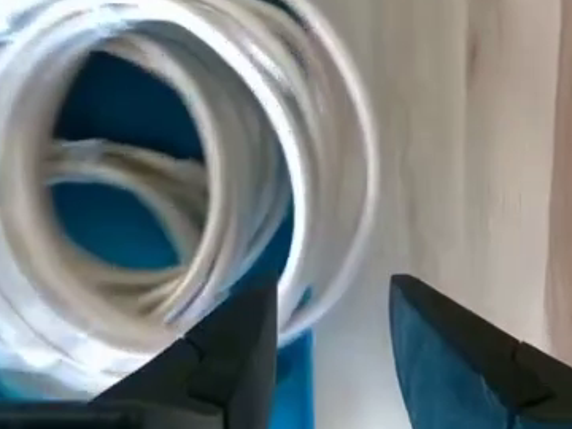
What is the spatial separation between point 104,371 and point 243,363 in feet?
0.39

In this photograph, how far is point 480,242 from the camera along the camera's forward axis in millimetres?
257

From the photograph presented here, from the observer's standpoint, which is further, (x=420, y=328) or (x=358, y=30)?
(x=358, y=30)

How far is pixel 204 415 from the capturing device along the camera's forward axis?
55 millimetres

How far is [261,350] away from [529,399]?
0.130ft

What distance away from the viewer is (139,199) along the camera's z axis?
0.21 m

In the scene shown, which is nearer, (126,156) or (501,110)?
(126,156)

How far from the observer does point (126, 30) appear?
0.16m

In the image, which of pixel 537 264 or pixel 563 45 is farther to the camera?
pixel 537 264

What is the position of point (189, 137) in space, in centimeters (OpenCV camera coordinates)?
(-3.9, -3.1, 21.1)

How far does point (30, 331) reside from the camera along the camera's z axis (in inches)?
6.80

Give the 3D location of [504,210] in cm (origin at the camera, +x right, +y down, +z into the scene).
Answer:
(10.8, -0.2, 25.2)

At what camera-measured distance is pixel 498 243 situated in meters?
0.26

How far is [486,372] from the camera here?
6.5 cm

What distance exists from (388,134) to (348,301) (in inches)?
3.47

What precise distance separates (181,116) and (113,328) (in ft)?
0.29

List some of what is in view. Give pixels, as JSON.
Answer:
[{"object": "pale coiled cable", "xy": [116, 167]}]

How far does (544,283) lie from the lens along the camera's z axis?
26.4cm
